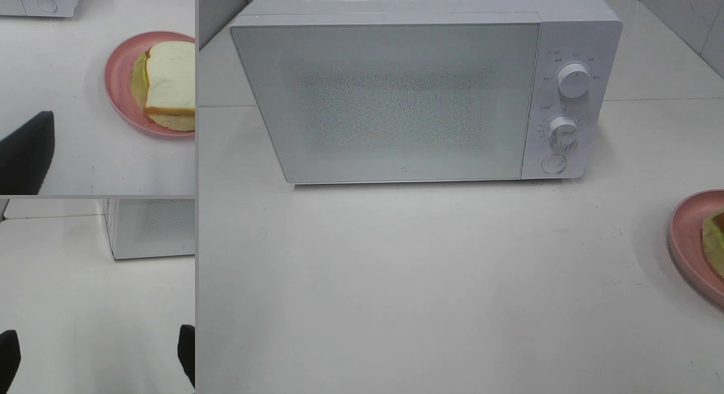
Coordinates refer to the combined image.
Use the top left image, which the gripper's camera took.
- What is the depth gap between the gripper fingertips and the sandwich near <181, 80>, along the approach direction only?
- 23.8 centimeters
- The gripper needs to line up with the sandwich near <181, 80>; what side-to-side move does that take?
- 8.3 centimeters right
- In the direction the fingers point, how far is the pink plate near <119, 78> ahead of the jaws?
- 29.0 centimeters
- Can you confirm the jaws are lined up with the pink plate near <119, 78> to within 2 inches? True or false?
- False
